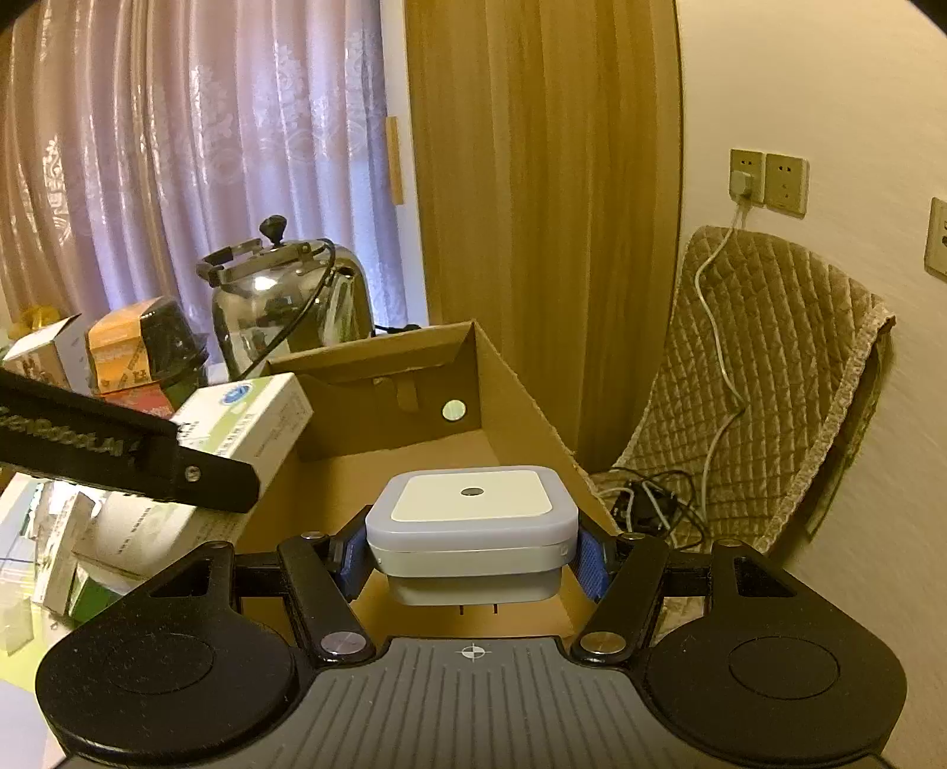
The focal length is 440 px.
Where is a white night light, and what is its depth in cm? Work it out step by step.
Location: (471, 533)
Edges: (368, 543), (578, 530)
Size in pixels = sqrt((578 - 368)**2 + (543 - 530)**2) = 210 px
True size ~ 5.2 cm
Distance from the camera = focal length * true size / size in pixels = 440 * 5.2 / 210 = 10.9 cm
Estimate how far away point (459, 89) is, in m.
0.55
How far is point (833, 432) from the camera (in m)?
0.41
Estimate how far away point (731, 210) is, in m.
0.60
